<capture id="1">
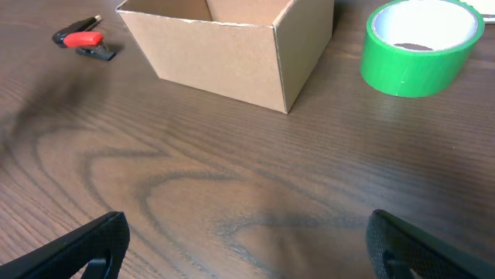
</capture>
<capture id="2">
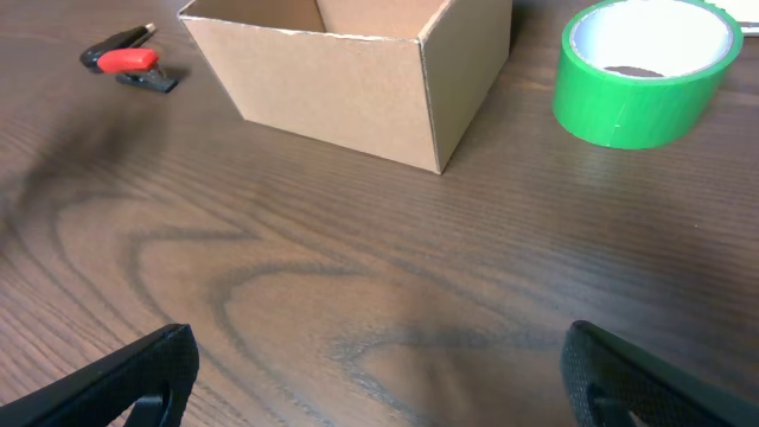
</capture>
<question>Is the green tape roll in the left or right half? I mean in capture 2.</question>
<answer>Right</answer>
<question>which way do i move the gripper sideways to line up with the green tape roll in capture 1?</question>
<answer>Right</answer>
